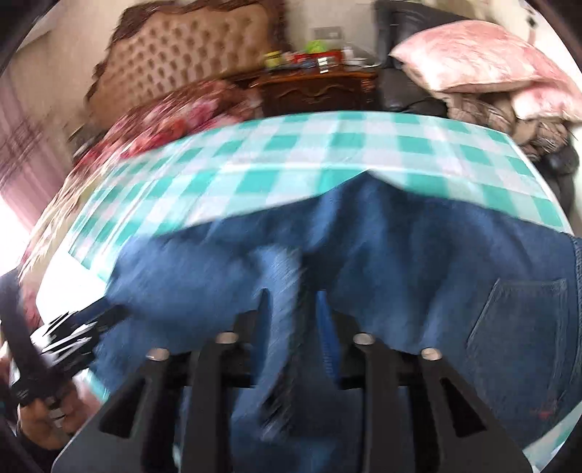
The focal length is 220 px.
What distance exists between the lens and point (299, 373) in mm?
144

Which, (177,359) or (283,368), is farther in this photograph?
(283,368)

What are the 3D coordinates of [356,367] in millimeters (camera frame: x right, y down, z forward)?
(22, 43, 66)

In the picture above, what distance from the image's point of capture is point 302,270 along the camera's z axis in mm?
183

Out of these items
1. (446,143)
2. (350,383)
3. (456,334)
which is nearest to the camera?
(350,383)

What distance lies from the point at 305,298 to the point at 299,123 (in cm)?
36.9

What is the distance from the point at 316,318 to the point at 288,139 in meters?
0.316

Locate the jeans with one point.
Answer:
(418,262)

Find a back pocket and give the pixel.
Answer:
[520,327]

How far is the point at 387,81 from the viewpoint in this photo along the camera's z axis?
61.7cm

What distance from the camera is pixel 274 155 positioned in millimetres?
346

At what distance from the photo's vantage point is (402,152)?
29.0cm

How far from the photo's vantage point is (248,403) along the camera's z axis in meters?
0.130

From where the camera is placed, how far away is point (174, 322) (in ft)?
0.607

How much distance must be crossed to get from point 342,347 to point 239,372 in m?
0.038

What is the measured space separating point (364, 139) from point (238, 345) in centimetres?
35.4

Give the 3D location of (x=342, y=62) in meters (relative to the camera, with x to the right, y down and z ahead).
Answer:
(0.247, -0.902, 0.847)

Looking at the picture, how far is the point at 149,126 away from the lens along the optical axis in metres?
0.898

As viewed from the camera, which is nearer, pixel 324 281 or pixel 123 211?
pixel 324 281
